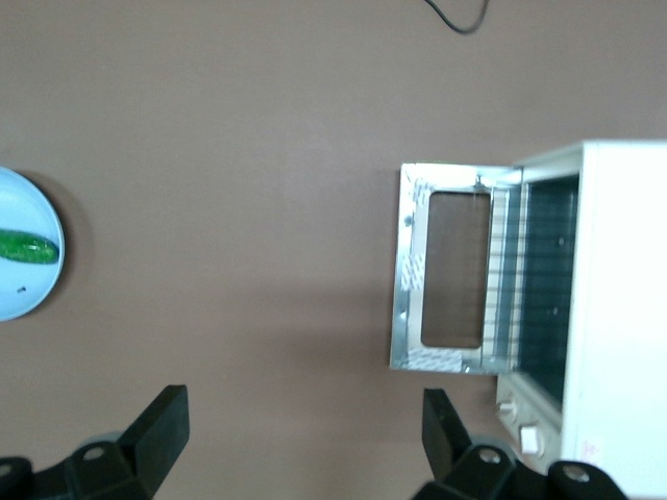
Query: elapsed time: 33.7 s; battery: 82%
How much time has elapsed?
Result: 33.7 seconds have elapsed.
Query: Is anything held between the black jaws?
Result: No, they're empty.
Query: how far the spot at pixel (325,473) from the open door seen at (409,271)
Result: About 35.2 cm.
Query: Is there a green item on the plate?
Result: Yes, there is.
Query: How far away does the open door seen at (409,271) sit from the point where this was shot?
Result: Around 57.0 cm.
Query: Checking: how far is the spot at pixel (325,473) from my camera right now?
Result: It's 63.3 cm away.
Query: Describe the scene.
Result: A white appliance that looks like a small oven lies at the right of a plain brown surface, with its windowed door open. At the left edge is part of a light blue plate with a green, elongated item on it. Two black gripper fingers reach in from the bottom, and a bit of dark cable shows at the top.
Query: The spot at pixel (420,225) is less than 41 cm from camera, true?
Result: No.
